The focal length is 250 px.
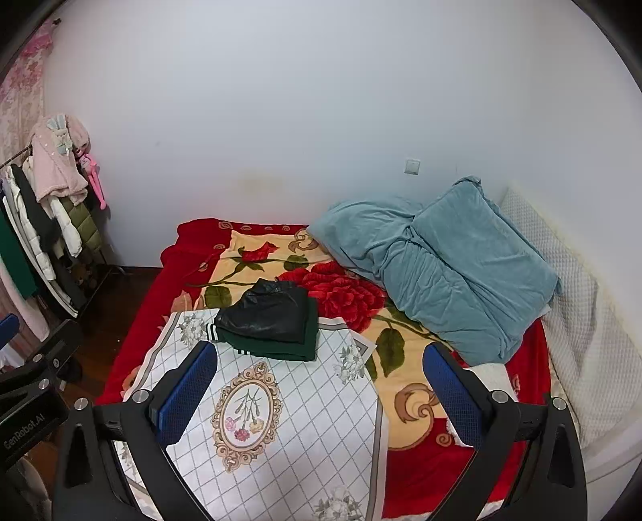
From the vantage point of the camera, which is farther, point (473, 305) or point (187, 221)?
point (187, 221)

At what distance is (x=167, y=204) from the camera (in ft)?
4.485

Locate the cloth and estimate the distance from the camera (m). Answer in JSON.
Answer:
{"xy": [305, 421], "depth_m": 0.617}

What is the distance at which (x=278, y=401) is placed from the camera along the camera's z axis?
2.173 feet

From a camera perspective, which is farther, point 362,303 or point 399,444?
point 362,303

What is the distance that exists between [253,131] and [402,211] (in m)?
0.830

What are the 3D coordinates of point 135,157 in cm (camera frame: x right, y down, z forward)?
(-114.5, -70.3, 113.6)

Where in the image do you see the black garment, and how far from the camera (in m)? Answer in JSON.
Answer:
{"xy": [269, 313], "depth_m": 0.800}

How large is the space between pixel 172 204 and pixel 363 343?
1.388 meters

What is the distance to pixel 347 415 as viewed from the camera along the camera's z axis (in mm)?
633

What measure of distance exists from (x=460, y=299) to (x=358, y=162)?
0.829m

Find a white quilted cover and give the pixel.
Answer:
(582,321)

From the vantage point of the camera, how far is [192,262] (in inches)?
44.27

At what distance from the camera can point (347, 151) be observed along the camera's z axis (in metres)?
1.158

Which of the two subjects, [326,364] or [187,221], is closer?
[326,364]

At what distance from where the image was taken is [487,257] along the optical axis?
808 mm

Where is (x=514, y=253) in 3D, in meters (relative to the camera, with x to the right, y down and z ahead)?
(0.793, -0.067, 0.775)

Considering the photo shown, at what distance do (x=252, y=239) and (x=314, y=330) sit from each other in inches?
26.89

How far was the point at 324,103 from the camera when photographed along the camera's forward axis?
39.45 inches

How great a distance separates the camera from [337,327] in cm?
87.8
